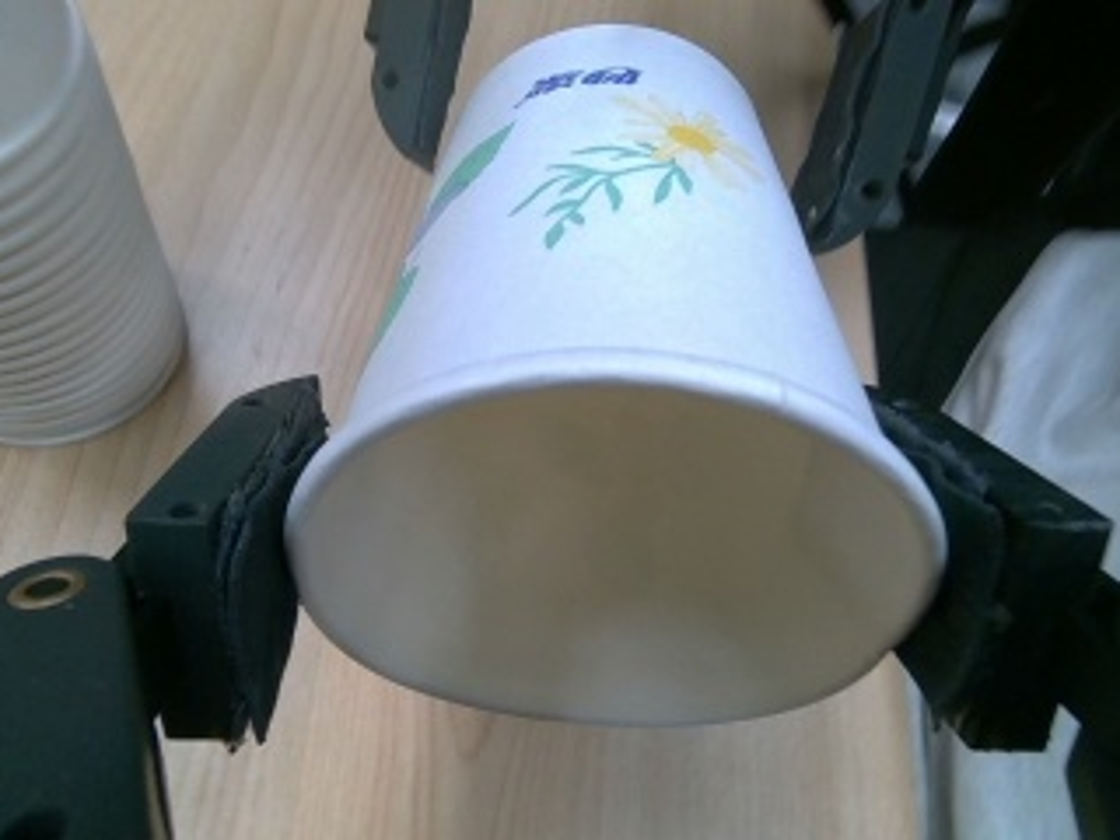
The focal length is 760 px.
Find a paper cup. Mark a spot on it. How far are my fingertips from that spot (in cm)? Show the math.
Where the fingertips would meet: pixel (561, 434), depth ≈ 11.2 cm
Paper cup: pixel (614, 523), depth ≈ 7.2 cm
Forward = object depth - fingertip depth = 7.2 - 11.2 = -4.0 cm
Right of the fingertips ≈ 0.2 cm
Down from the fingertips ≈ 0.8 cm
Total distance = √(forward² + right² + down²) = √((-4.0)² + 0.2² + 0.8²) = 4.1 cm
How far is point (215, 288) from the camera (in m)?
0.239
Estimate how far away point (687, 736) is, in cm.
20.6
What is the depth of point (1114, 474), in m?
0.235
